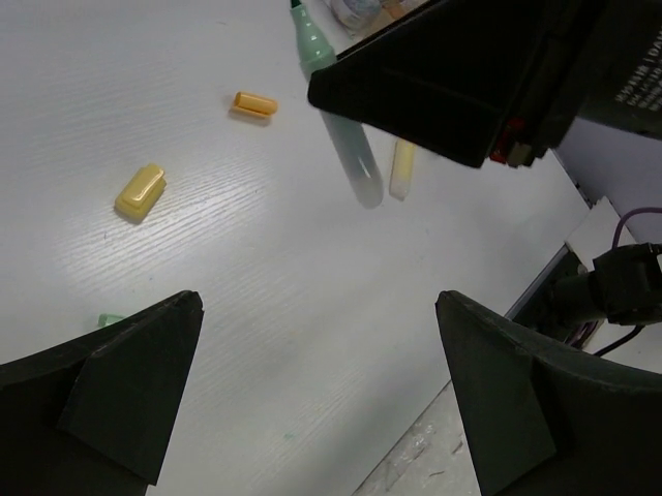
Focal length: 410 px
Estimate how much forward motion is left before the fingertips draw even with the orange cap located at column 256, row 105. [cm] A rough figure will do. Return JSON. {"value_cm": 28}
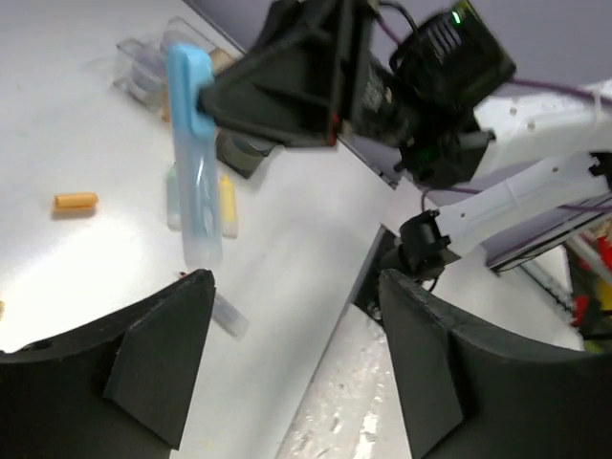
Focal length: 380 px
Estimate how much forward motion is left before the fingertips draw even with the light blue pen located at column 189, row 66. [cm] A rough figure will do. Return JSON. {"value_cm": 10}
